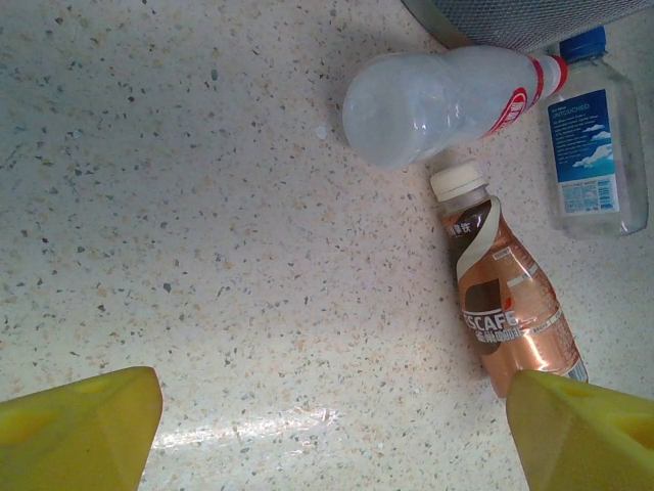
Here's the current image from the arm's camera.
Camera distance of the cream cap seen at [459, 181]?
Approx. 242 mm
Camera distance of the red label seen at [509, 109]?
Approx. 233 mm
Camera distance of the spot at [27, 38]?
Approx. 157 mm
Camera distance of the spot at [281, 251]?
Approx. 212 mm
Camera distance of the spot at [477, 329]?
Approx. 253 mm
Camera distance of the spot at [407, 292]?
Approx. 256 mm
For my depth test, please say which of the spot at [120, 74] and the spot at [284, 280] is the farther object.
The spot at [284, 280]
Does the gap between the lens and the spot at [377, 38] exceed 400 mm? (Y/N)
N
